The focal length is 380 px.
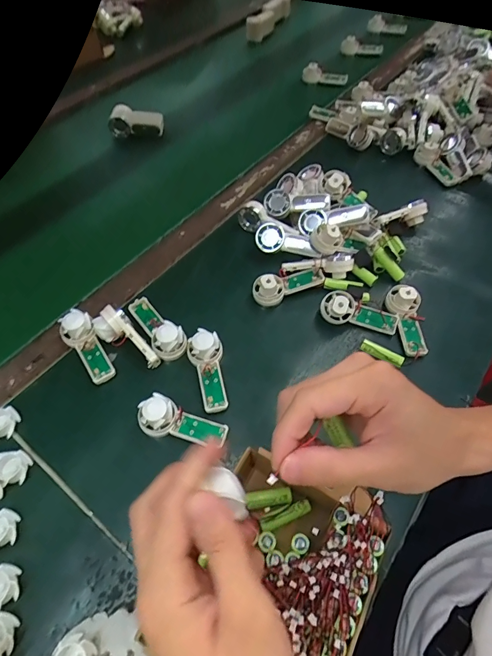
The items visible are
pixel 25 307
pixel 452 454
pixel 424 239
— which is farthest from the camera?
pixel 25 307

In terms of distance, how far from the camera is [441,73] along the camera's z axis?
62.9 cm

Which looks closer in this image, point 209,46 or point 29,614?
point 29,614

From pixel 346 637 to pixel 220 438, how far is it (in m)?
0.185

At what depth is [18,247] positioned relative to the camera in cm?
71.6

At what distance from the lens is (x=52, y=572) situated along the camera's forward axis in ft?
1.097

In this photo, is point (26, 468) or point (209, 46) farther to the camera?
point (209, 46)

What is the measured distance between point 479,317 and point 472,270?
0.069m

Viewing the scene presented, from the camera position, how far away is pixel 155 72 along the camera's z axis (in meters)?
0.951

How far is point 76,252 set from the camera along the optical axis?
2.463ft

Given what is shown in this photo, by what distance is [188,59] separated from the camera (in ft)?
3.022

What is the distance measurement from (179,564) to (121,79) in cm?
111.2

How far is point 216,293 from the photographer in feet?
1.689

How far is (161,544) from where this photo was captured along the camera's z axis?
18.1 cm

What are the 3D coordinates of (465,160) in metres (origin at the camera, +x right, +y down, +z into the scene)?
(0.341, -0.260, 0.595)

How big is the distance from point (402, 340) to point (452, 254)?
17.3 cm

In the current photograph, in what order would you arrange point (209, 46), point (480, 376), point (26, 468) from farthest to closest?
point (209, 46) > point (480, 376) > point (26, 468)

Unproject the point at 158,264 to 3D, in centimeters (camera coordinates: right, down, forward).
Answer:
(-12.4, -9.1, 54.7)

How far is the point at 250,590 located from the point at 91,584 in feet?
0.764

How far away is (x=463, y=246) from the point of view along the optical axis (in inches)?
21.67

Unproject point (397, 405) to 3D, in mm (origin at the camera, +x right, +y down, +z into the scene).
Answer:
(80, 41, 202)

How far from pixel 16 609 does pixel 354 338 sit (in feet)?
1.367

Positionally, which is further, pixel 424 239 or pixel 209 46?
pixel 209 46
